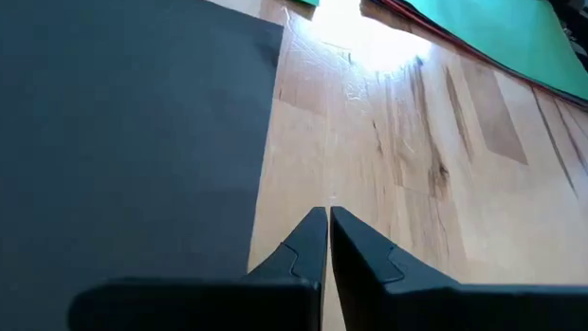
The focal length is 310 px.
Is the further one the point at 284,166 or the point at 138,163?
the point at 284,166

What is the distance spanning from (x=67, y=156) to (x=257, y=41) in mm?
119

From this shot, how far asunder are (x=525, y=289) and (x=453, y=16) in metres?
0.35

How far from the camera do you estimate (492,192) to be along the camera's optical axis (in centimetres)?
20.2

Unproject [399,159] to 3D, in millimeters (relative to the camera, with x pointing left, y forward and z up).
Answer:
(-63, 182, 3)

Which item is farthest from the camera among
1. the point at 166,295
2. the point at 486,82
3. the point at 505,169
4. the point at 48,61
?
the point at 486,82

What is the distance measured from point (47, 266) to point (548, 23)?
1.875 feet

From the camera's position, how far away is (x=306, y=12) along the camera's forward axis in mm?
221

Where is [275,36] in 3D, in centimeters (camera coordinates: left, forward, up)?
(1.2, 19.4, 8.2)

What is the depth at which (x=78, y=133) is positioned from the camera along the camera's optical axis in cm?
11.8

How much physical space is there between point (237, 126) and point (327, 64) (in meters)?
0.09

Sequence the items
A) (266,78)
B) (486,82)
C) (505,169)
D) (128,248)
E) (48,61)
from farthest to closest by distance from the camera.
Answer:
(486,82) > (505,169) > (266,78) > (48,61) > (128,248)

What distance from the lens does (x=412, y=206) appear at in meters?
0.17

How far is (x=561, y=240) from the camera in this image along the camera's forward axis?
20.4 centimetres

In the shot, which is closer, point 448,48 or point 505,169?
point 505,169

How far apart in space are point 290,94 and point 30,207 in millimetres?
125

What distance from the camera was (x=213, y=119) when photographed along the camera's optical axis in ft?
0.48

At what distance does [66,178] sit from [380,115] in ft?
0.55

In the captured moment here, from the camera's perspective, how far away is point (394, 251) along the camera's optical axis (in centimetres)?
7.1

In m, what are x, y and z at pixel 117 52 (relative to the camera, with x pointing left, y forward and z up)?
(0.083, 0.143, 0.053)

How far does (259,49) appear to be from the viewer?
0.18m

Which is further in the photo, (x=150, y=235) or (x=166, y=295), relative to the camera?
(x=150, y=235)

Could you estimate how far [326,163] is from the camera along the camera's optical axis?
0.16 meters
